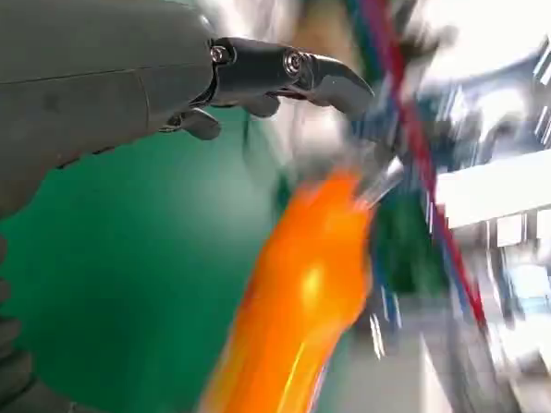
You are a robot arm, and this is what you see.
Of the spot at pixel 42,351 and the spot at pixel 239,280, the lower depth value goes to the spot at pixel 42,351.
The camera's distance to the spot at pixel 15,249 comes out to 30.8 cm.
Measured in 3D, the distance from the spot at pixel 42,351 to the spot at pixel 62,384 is 3.2 cm.
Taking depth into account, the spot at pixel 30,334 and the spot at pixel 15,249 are 6.7 cm apart.
